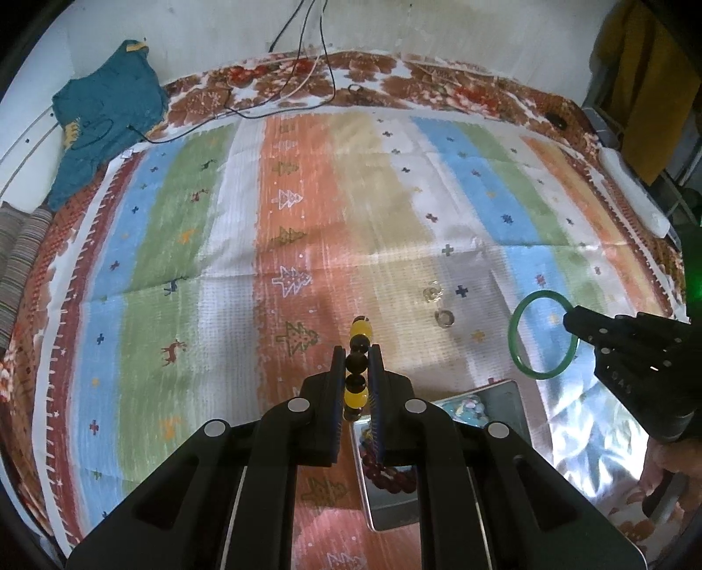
- Taking point (486, 400) as the reference, how far behind it is point (315, 124) in depth?
- 25.8 cm
- Checking: how far is point (285, 68) from my camera right now?
- 57.4 cm
- Say whether point (441, 110) sits closer to the lens than point (175, 126) does.
- no
